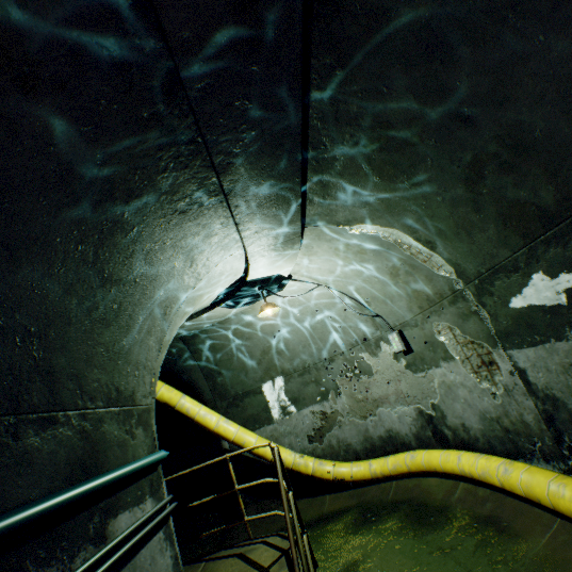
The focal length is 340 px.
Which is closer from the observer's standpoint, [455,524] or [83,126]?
[83,126]

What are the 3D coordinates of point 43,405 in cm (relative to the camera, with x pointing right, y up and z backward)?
(-175, -87, -249)

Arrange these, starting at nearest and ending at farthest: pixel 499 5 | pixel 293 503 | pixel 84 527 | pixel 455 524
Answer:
1. pixel 499 5
2. pixel 84 527
3. pixel 293 503
4. pixel 455 524

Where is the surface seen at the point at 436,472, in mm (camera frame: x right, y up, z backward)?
(2752, -3416, -5973)

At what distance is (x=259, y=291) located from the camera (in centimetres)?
627

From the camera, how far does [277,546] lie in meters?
4.32

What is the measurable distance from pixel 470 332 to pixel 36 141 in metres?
5.15

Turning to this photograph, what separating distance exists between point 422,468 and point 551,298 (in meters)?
4.43

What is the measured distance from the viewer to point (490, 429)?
5068mm

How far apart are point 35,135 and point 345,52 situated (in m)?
2.05

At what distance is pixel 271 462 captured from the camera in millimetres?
7494

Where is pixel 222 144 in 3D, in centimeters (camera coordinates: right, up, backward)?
(-51, 113, -282)

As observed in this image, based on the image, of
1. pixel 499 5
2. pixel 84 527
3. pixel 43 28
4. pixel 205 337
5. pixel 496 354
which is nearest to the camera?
pixel 43 28

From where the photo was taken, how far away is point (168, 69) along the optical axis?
2.25 meters

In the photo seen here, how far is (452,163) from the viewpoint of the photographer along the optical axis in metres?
3.18

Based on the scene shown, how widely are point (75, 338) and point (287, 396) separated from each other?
252 inches

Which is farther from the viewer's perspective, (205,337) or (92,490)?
(205,337)

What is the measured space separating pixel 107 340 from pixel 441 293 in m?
4.40

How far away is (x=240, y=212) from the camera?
3.82 meters

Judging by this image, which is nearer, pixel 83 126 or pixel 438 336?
pixel 83 126

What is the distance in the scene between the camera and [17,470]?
2.16 m

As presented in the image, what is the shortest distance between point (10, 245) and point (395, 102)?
9.59ft

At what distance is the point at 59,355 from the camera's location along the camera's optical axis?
8.74 ft
